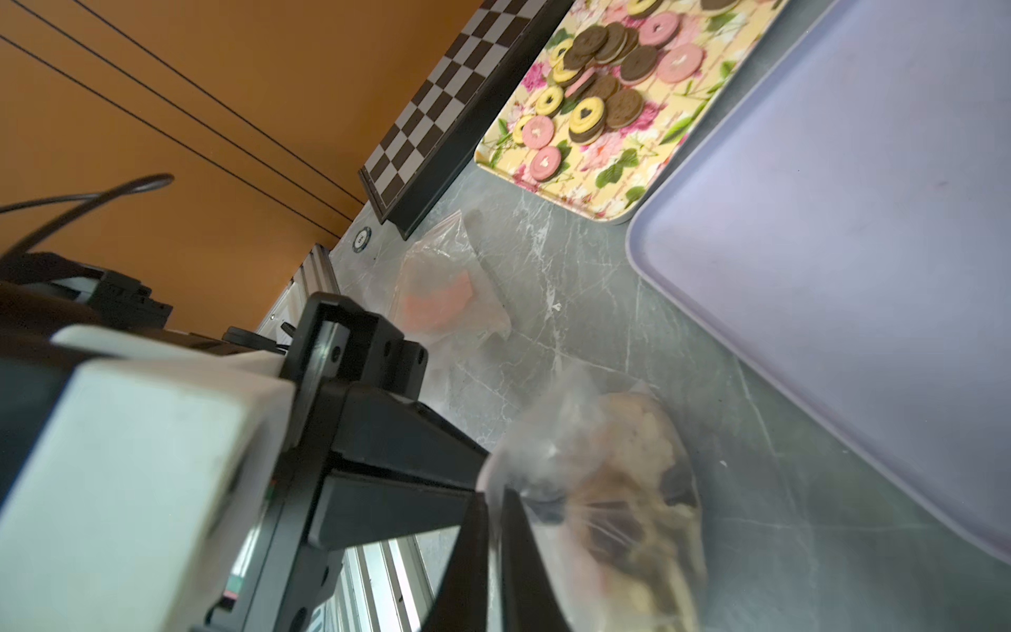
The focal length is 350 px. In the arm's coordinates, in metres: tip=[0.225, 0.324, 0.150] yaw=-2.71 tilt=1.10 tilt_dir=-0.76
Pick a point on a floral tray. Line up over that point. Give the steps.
Floral tray: pixel (602, 180)
Spot straight below the gripper: (496, 510)
Gap right in the picture ≈ 0.013 m
Gap up in the picture ≈ 0.222 m
Picture right, in the arm's axes = (cos(yaw), sin(yaw)) = (cos(-2.71), sin(-2.71)) = (-0.908, -0.418)
Picture up, in the arm's axes = (-sin(yaw), cos(yaw)) = (0.418, -0.908)
Move = gap right × picture right + gap up × picture up = 0.013 × (-0.908, -0.418) + 0.222 × (0.418, -0.908) = (0.081, -0.207) m
New position = tip + move = (0.225, 0.324) + (0.081, -0.207) = (0.306, 0.117) m
Length of the move = √(0.081² + (-0.207)²) = 0.222 m
Lined up already (within 0.02 m)? 0.222 ≥ 0.02, so no
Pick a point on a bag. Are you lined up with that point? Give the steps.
Bag: pixel (447, 310)
Spot straight below the gripper: (496, 510)
Gap right in the picture ≈ -0.150 m
Gap up in the picture ≈ 0.164 m
Picture right, in the arm's axes = (cos(yaw), sin(yaw)) = (cos(-2.71), sin(-2.71)) = (-0.908, -0.418)
Picture up, in the arm's axes = (-sin(yaw), cos(yaw)) = (0.418, -0.908)
Move = gap right × picture right + gap up × picture up = -0.150 × (-0.908, -0.418) + 0.164 × (0.418, -0.908) = (0.205, -0.086) m
New position = tip + move = (0.225, 0.324) + (0.205, -0.086) = (0.430, 0.238) m
Length of the move = √(0.205² + (-0.086)²) = 0.222 m
Lined up (within 0.02 m)? 0.222 ≥ 0.02, so no
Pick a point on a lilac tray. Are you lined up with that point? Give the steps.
Lilac tray: pixel (823, 235)
Spot straight below the gripper: (496, 510)
Gap right in the picture ≈ 0.117 m
Gap up in the picture ≈ 0.121 m
Picture right, in the arm's axes = (cos(yaw), sin(yaw)) = (cos(-2.71), sin(-2.71)) = (-0.908, -0.418)
Picture up, in the arm's axes = (-sin(yaw), cos(yaw)) = (0.418, -0.908)
Move = gap right × picture right + gap up × picture up = 0.117 × (-0.908, -0.418) + 0.121 × (0.418, -0.908) = (-0.056, -0.159) m
New position = tip + move = (0.225, 0.324) + (-0.056, -0.159) = (0.169, 0.165) m
Length of the move = √((-0.056)² + (-0.159)²) = 0.169 m
Lined up (within 0.02 m)? 0.169 ≥ 0.02, so no
